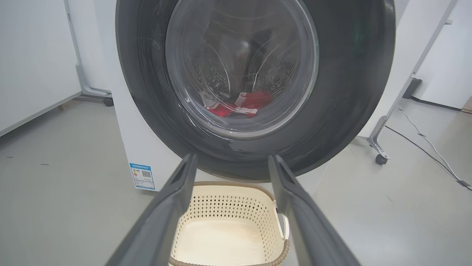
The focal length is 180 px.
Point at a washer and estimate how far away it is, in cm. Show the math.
Pixel: (290, 57)
Edges: (113, 96), (380, 96)
Apparent size = 380 - 113 = 267 px
True size ~ 54.3 cm
Distance from the camera = focal length * true size / apparent size = 180 * 54.3 / 267 = 36.6 cm
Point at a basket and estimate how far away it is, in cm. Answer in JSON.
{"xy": [228, 233], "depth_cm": 54.1}
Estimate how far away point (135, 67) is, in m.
0.356
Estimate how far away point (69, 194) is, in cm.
56.1
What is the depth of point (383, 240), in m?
0.588
